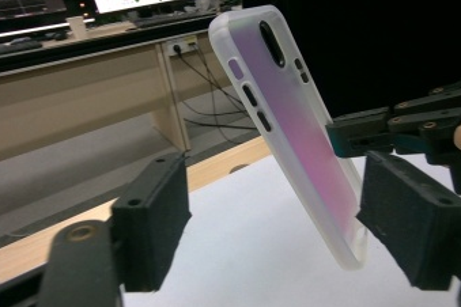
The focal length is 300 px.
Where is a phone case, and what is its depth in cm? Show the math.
Pixel: (256, 50)
Edges: (237, 11), (362, 260)
Apparent size = sqrt((362 - 237)^2 + (260 - 11)^2) = 279 px
Real size ≈ 14.5 cm
Distance from the camera = focal length * real size / apparent size = 300 * 14.5 / 279 = 15.6 cm
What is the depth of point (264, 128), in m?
0.136
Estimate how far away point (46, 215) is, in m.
1.496
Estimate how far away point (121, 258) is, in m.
0.070
